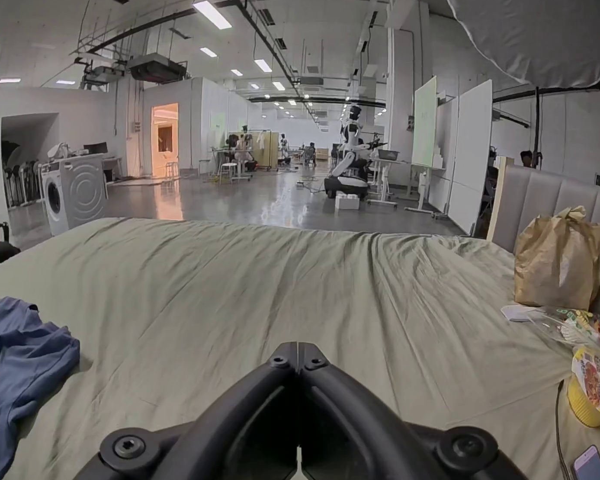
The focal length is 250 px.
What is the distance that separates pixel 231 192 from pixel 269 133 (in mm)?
2958

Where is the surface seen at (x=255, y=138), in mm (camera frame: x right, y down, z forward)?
(-1265, -2897, 6546)

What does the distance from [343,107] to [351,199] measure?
4.340m

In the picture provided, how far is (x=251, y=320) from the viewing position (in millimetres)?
432

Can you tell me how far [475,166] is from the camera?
2.203 meters

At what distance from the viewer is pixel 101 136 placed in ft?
17.049

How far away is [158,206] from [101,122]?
4810 mm

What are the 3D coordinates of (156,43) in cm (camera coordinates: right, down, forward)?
(-394.3, -541.5, 457.2)

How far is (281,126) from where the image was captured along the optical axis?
6.619 m

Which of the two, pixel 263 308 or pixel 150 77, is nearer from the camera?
pixel 263 308

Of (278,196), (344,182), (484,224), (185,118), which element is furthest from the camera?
(185,118)

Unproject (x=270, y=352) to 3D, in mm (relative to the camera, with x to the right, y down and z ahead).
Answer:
(-47, 177, 360)

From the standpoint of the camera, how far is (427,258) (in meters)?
0.711

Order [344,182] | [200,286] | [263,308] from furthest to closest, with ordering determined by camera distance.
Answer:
[344,182], [200,286], [263,308]

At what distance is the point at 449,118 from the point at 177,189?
519.3 cm

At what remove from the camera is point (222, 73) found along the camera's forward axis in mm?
6241

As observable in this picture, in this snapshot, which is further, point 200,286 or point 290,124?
point 290,124

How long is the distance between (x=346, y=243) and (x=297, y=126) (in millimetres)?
6590

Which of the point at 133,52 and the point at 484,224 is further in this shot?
the point at 133,52

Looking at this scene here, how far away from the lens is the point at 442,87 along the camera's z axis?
4.949 m

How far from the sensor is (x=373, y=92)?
6050 mm

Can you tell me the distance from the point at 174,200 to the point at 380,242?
12.954 feet

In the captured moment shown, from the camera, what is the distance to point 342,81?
20.760ft
